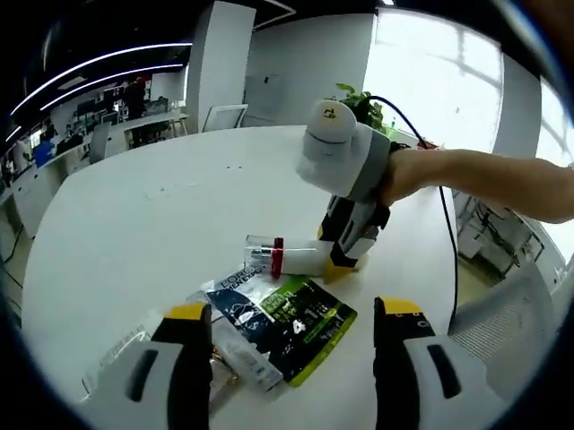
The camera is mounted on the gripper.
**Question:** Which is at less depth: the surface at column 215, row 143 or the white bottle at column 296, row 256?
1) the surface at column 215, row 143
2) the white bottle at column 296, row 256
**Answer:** 2

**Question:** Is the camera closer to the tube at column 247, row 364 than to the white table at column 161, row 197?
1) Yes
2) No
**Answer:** 1

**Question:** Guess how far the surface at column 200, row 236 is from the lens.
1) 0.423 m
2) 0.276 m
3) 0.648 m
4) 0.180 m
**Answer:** 2

